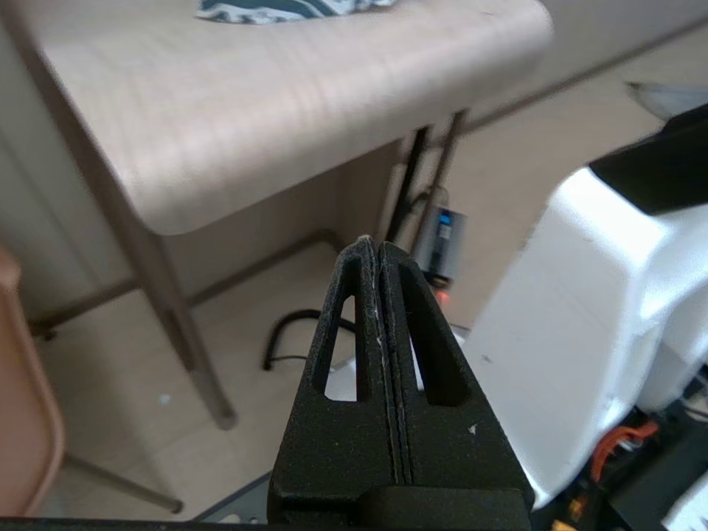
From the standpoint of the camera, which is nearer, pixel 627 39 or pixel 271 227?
pixel 271 227

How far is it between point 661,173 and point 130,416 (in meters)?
1.012

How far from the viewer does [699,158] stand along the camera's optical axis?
21.2 centimetres

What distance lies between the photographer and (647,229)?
238mm

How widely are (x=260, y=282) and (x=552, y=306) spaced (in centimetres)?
92.4

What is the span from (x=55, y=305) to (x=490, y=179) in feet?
3.919

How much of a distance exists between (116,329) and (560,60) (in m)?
1.554

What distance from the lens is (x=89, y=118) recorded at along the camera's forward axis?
35.4cm

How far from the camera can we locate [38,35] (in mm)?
400

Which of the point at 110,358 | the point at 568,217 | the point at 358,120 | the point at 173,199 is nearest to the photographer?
the point at 568,217

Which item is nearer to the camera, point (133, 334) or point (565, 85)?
point (133, 334)

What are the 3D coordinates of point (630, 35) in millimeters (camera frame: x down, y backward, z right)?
(-796, -1691, 952)

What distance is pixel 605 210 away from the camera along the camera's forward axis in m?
0.251

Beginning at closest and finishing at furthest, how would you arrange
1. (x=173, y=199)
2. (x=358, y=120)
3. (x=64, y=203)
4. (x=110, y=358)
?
(x=173, y=199) → (x=358, y=120) → (x=64, y=203) → (x=110, y=358)

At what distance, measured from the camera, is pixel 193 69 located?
40.2 centimetres

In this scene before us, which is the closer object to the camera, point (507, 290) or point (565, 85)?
point (507, 290)

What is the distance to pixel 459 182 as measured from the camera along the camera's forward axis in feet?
4.701

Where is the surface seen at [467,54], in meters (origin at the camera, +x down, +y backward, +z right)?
(-0.202, -0.463, 0.107)

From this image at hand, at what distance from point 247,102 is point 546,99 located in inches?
60.24

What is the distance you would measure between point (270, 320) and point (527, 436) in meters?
0.811

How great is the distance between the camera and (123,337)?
103.8 centimetres

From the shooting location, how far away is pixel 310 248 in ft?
3.947

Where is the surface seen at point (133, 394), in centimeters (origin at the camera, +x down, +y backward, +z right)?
(27.3, -98.1, -46.5)
